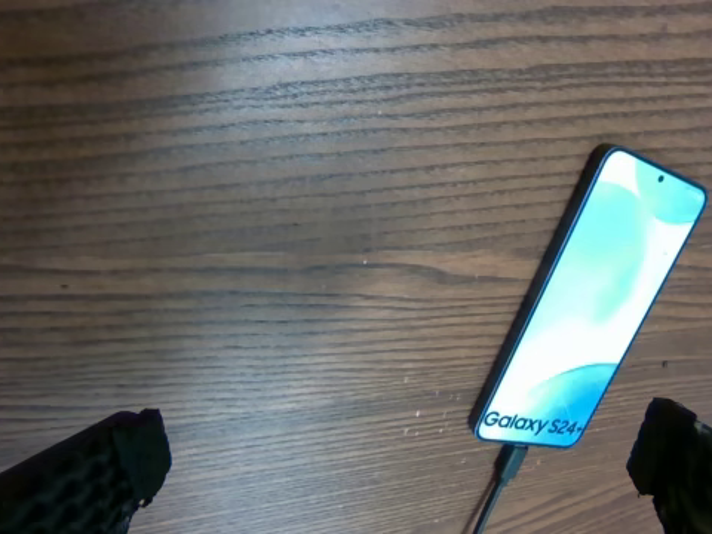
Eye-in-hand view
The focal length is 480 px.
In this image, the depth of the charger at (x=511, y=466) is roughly 0.262 metres.
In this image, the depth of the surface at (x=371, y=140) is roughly 0.181 metres.
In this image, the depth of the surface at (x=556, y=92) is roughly 0.196 metres.
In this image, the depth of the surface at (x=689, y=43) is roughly 0.207 metres.
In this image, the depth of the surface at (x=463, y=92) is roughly 0.185 metres.
